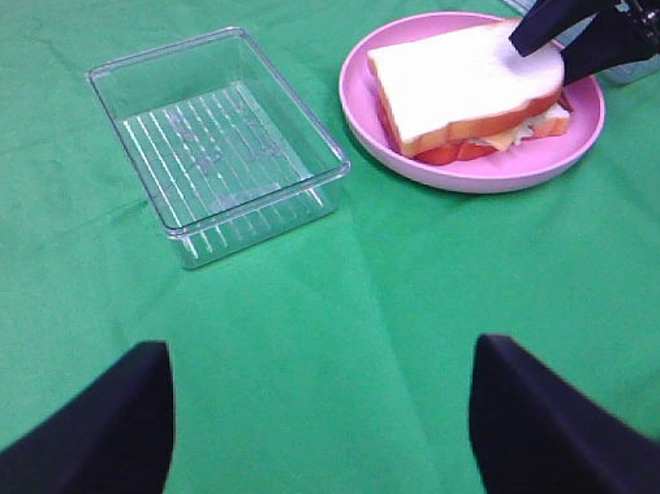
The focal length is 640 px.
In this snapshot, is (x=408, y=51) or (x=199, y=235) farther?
(x=408, y=51)

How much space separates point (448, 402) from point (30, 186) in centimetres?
33.9

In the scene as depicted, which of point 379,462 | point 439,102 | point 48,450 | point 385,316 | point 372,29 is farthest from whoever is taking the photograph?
point 372,29

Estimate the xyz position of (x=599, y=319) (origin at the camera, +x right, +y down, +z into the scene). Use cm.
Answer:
(17.4, 4.6, 42.4)

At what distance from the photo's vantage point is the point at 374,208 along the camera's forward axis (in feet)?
1.565

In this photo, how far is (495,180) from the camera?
465 millimetres

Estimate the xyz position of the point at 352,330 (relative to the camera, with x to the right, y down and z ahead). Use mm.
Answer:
(14, 53, 413)

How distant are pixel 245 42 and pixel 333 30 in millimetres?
124

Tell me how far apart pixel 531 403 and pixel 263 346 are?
320 mm

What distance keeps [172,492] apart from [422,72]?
343 millimetres

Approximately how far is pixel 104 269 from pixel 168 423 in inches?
13.51

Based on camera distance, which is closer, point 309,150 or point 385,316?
point 385,316

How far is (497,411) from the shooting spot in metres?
0.107

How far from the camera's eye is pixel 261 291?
0.429m

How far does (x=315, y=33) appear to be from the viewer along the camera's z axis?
0.613 metres

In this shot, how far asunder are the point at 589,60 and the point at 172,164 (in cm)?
32.5

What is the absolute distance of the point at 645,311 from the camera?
0.429m

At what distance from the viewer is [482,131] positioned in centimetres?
47.7

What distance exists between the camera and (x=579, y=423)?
0.088m

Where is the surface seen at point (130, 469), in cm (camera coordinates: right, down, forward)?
(-3.0, 3.3, 9.7)

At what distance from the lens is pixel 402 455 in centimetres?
36.6

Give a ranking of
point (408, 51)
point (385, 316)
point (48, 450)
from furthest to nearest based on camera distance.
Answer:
point (408, 51) > point (385, 316) > point (48, 450)

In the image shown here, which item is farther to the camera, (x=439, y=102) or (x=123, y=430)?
(x=439, y=102)
